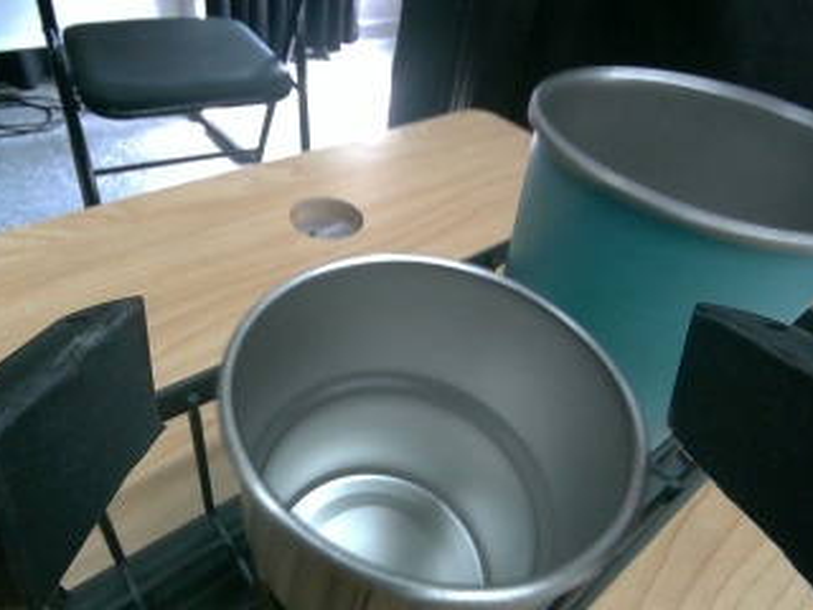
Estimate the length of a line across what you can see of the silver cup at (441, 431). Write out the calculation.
True span ≈ 6.7 cm
Opposite edges: (225, 434), (641, 429)
Span in the image = √((641 − 225)² + (434 − 429)²) = 416 px
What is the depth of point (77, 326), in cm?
7.9
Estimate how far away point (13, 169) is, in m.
1.461
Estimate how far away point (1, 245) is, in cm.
31.7
